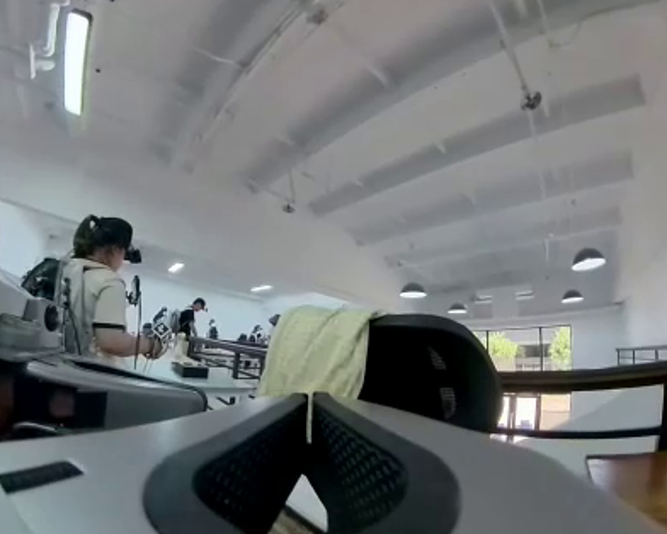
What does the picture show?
A wide-angle view from a gripper shows a bright white room with a black chair that has a pale yellow cloth over it, people working on the left, and dome lamps hanging from the ceiling.

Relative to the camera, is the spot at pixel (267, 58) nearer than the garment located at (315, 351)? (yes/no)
no

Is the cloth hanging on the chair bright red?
No, the cloth on the chair is pale yellow.

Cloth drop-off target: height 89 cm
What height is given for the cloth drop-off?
89 cm

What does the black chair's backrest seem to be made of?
It seems to be made of black mesh with a plastic frame.

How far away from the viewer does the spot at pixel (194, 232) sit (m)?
3.62 metres

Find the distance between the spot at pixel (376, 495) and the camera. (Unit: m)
0.06 metres

